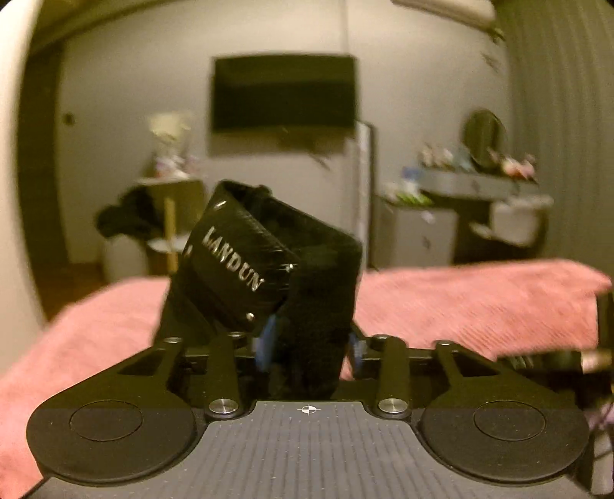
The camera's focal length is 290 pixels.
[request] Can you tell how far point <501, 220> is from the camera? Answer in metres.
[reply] 1.417 m.
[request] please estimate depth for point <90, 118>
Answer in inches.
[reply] 61.1 in.
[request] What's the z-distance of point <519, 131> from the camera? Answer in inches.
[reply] 65.5 in.
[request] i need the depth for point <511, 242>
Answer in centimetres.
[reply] 143.7 cm.
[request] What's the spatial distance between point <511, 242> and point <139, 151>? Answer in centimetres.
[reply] 253.1 cm.
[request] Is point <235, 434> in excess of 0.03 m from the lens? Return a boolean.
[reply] True
